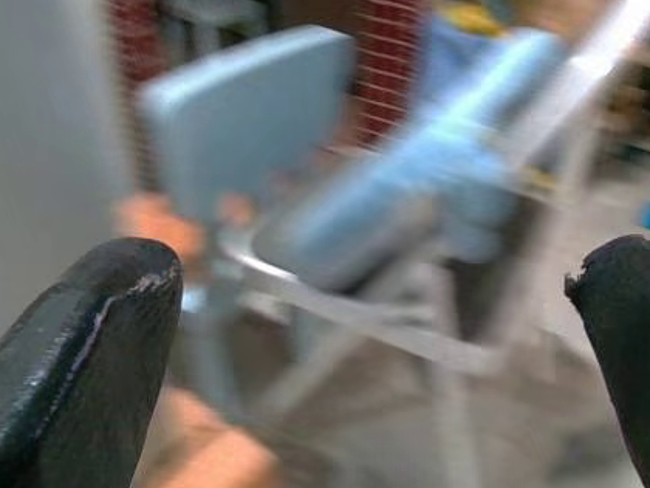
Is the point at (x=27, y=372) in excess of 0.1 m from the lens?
no
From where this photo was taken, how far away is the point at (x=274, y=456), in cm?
approx. 104 cm
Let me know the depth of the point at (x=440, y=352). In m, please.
approx. 0.71 m
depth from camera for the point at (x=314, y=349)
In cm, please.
approx. 119 cm
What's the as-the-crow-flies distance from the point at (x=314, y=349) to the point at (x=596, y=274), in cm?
approx. 112 cm
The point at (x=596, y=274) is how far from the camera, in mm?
approx. 98 mm
